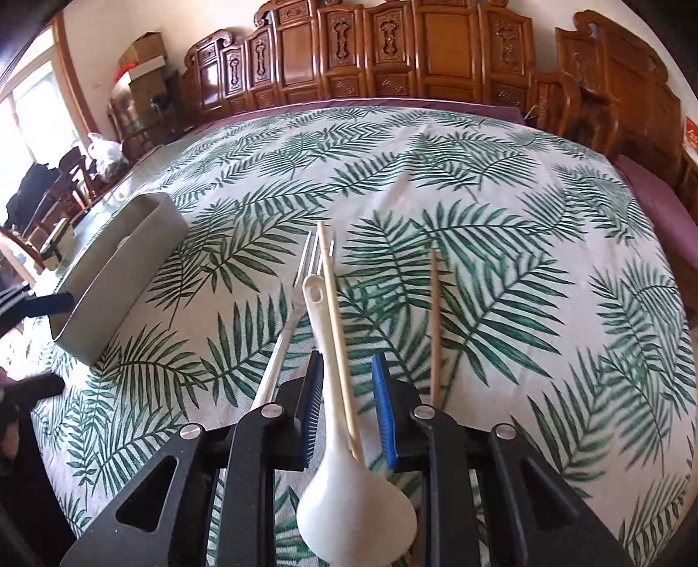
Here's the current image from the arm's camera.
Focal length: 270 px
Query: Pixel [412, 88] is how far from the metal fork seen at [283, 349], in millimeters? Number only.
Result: 1142
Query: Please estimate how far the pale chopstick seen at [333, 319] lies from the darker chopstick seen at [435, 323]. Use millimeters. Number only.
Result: 60
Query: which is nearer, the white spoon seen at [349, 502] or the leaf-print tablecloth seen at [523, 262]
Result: white spoon
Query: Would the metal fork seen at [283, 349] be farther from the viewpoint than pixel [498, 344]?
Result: Yep
